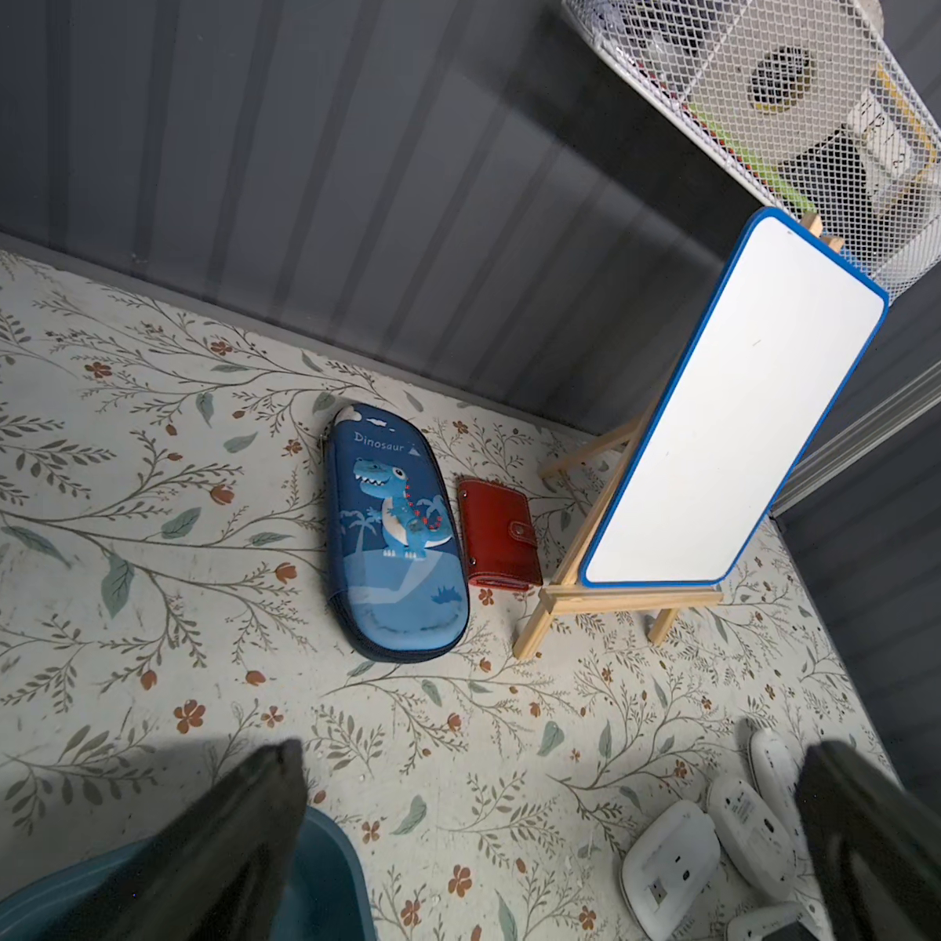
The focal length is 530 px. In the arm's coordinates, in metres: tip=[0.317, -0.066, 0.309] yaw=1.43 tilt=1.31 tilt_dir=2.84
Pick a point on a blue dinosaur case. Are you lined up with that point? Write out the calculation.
Blue dinosaur case: pixel (396, 576)
Spot straight below the gripper: below the image
Gap right in the image ≈ 0.023 m
Gap up in the image ≈ 0.205 m
Image right, in the arm's axes = (cos(yaw), sin(yaw)) = (cos(1.43), sin(1.43)) = (0.140, 0.990)
Image up, in the arm's axes = (-sin(yaw), cos(yaw)) = (-0.990, 0.140)
Move = gap right * image right + gap up * image up = 0.023 * (0.140, 0.990) + 0.205 * (-0.990, 0.140) = (-0.200, 0.051) m
New position = tip + move = (0.317, -0.066) + (-0.200, 0.051) = (0.117, -0.015) m
Length of the move = sqrt((-0.200)^2 + 0.051^2) = 0.206 m
Lined up (within 0.02 m)? 0.206 >= 0.02, so no
